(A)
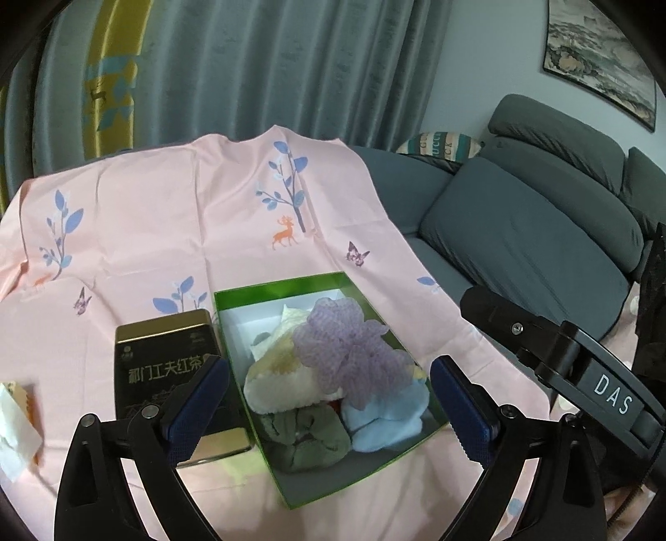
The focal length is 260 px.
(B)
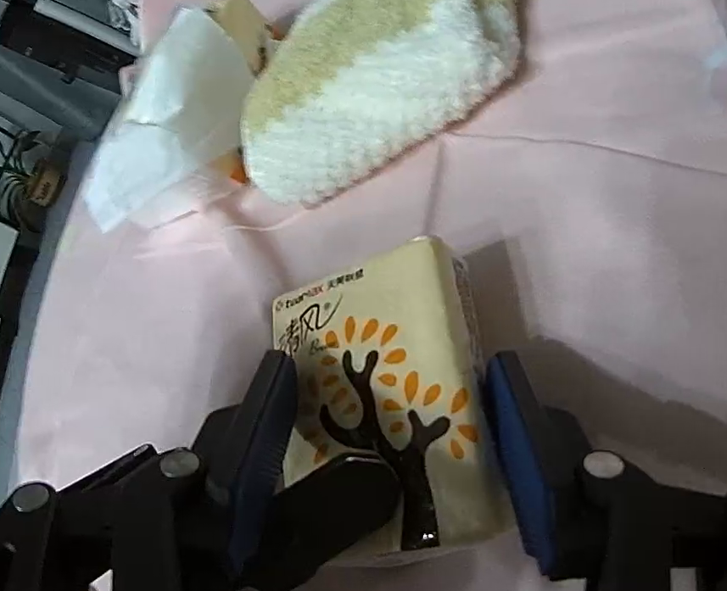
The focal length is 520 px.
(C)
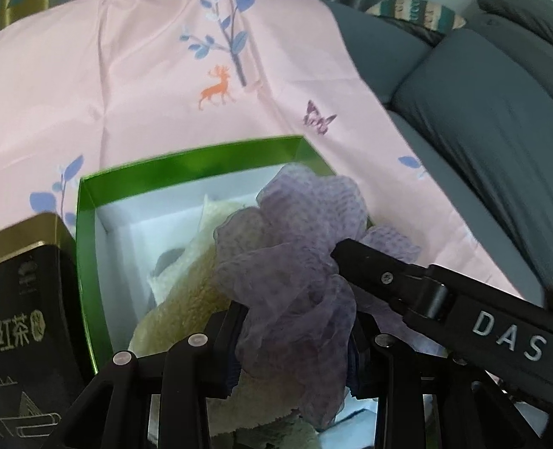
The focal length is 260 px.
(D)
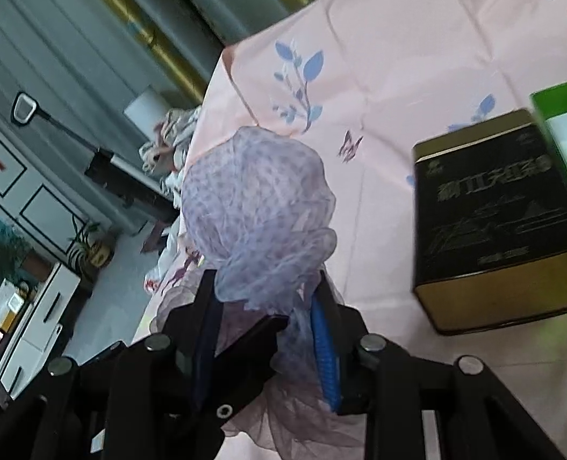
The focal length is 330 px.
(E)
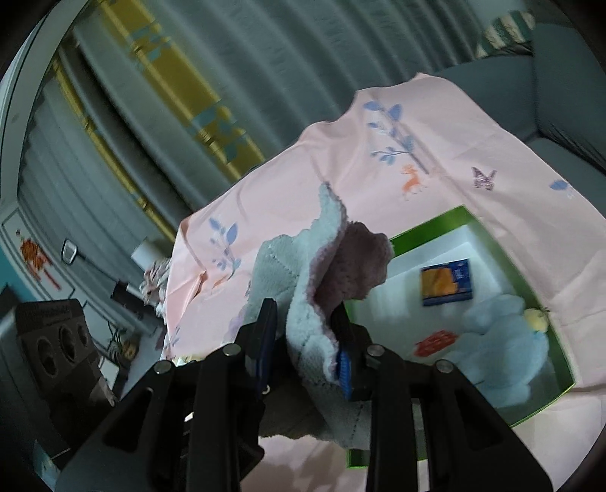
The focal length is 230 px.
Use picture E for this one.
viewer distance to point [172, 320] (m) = 0.76
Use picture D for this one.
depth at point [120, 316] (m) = 1.62
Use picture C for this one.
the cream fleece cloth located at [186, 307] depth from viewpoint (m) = 0.12
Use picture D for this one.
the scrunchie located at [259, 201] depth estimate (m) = 0.11
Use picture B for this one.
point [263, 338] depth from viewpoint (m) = 0.20
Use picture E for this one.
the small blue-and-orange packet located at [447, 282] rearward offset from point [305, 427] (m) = 0.14
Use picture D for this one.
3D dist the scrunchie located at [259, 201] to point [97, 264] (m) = 2.49
